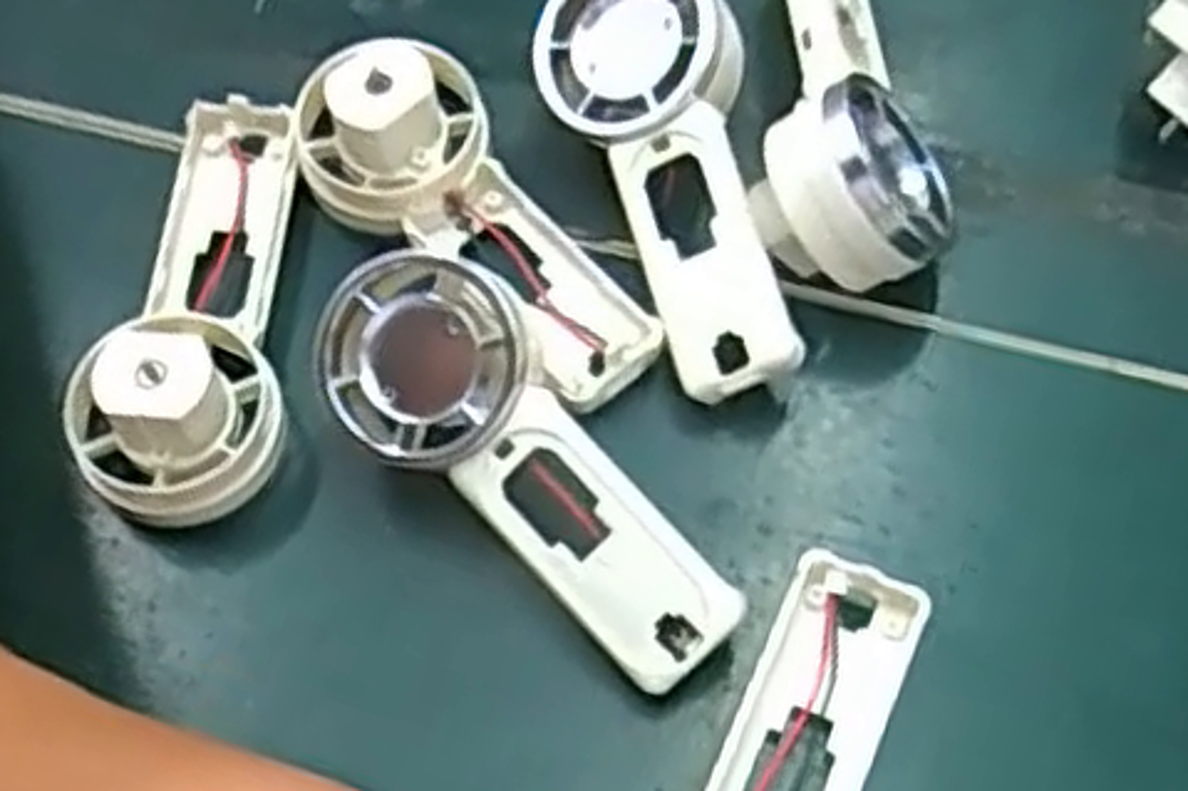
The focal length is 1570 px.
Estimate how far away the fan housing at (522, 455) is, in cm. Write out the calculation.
Opposite edges: (345, 278), (720, 653)
Physical span ≈ 9.9 cm
Apparent span = √((720 − 345)² + (653 − 278)²) = 530 px
Depth = focal length × physical span ÷ apparent span = 1570 × 9.9 ÷ 530 = 29.3 cm
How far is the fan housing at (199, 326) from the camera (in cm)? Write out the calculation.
Opposite edges: (197, 103), (172, 536)
Physical span ≈ 8.6 cm
Apparent span = √((197 − 172)² + (536 − 103)²) = 434 px
Depth = focal length × physical span ÷ apparent span = 1570 × 8.6 ÷ 434 = 31.1 cm
